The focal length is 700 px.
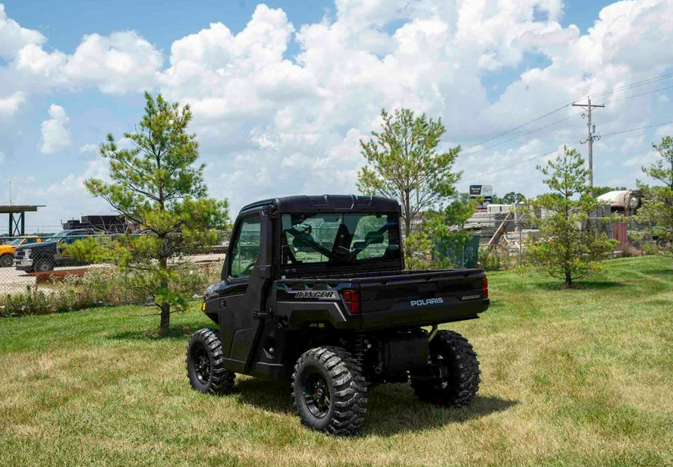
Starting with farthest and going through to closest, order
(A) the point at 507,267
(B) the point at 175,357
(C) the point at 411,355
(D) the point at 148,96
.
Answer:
(A) the point at 507,267 → (D) the point at 148,96 → (B) the point at 175,357 → (C) the point at 411,355

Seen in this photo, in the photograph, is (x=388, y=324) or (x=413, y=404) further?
(x=413, y=404)

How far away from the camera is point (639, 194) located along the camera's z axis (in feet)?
111

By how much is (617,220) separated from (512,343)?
11.2 meters

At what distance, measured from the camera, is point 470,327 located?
41.0 feet

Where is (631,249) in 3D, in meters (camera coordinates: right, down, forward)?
(13.32, 0.74, 31.46)

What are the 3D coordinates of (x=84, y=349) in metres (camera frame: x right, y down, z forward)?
(-4.22, 1.94, 11.66)

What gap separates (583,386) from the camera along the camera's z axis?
7837 millimetres

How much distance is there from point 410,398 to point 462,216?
8851 millimetres

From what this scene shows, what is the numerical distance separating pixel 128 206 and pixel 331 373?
25.3 ft

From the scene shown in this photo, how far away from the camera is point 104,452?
5.89m

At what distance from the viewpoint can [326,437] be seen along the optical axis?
616 centimetres

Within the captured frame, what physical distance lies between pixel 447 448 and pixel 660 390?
3124 mm

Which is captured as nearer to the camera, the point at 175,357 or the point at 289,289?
the point at 289,289

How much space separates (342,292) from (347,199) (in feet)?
4.98

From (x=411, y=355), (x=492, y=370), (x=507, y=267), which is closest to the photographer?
(x=411, y=355)

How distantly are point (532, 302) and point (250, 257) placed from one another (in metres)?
10.8

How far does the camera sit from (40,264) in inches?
1094

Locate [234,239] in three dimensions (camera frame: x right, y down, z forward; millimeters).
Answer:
(-1115, 71, 7635)

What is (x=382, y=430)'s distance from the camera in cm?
640

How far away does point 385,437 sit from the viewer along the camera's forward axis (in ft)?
20.2

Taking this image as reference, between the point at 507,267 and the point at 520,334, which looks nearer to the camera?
the point at 520,334

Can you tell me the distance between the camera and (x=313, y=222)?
7.15 metres
